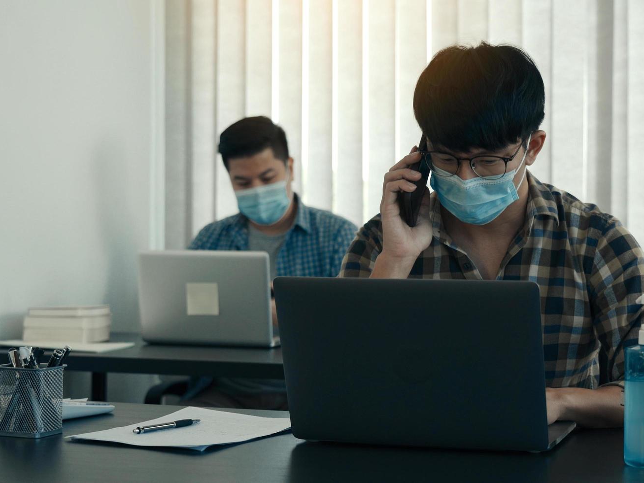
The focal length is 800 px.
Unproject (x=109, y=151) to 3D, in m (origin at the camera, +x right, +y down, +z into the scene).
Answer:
(-0.81, -0.34, 3.08)

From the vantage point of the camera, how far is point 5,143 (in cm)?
250

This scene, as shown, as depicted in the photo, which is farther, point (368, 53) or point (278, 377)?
point (368, 53)

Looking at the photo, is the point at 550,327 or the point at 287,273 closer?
the point at 550,327

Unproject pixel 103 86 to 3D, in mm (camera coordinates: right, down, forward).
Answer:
(-826, -586, 3055)

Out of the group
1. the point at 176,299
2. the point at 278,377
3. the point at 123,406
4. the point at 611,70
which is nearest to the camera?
the point at 123,406

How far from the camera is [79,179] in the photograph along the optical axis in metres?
2.88

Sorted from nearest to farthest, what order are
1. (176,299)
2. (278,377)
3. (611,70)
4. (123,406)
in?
(123,406) → (278,377) → (176,299) → (611,70)

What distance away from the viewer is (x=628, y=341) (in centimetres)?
133

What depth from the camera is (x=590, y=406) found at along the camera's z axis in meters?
1.19

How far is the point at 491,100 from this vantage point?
4.58ft

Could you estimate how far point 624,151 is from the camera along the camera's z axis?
303cm

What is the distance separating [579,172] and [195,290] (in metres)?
1.59

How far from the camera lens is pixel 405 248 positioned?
5.09 ft

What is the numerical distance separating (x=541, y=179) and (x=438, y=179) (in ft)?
5.62

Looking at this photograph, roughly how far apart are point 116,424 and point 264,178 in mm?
1569

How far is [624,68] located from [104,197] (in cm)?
204

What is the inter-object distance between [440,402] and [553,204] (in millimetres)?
673

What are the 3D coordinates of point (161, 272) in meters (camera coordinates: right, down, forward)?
(-0.48, 0.09, 2.42)

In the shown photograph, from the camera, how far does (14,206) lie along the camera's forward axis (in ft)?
8.35

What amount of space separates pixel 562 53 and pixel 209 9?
1.51 meters

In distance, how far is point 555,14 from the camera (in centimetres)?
310

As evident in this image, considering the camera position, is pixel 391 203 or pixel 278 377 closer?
pixel 391 203
